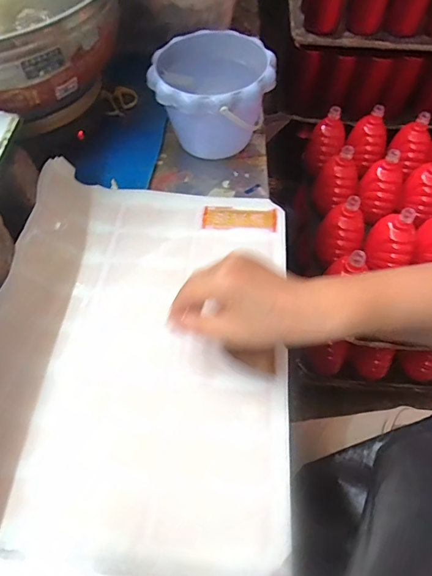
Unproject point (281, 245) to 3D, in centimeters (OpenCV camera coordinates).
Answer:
(8.0, -5.2, 49.2)

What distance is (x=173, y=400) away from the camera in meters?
0.384

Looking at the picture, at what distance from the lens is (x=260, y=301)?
1.099ft

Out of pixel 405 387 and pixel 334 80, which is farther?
pixel 334 80

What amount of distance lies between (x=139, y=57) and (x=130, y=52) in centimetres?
1.9

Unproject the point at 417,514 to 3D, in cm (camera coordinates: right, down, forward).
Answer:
(10.7, 12.1, 21.7)

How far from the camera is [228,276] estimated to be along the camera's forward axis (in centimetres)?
33.8

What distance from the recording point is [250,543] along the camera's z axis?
0.330 meters

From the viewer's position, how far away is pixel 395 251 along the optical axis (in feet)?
2.627

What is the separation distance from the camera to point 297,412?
0.998 m

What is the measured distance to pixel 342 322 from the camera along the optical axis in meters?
0.335

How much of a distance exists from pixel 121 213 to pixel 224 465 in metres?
0.321

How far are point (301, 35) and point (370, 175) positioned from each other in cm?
36.7

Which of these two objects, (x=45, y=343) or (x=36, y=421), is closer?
(x=36, y=421)

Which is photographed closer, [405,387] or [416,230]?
[416,230]

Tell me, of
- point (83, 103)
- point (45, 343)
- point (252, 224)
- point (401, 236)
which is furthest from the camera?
point (401, 236)

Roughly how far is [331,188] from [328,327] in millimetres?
649

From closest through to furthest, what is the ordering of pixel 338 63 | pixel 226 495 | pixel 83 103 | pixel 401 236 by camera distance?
pixel 226 495
pixel 83 103
pixel 401 236
pixel 338 63

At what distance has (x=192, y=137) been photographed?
0.549 m

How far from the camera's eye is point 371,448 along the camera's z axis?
374 mm

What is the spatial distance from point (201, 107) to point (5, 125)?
0.692 feet

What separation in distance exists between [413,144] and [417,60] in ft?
0.762

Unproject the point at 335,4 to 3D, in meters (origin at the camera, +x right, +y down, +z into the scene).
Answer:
(0.302, -0.716, 1.026)
